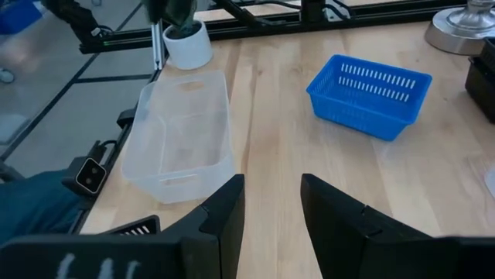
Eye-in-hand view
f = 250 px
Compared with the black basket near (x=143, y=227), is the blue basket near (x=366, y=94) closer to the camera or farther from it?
farther

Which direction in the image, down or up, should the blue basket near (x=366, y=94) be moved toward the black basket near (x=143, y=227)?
down

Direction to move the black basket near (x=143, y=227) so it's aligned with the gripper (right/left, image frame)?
right

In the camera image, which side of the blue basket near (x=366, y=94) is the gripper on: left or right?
left

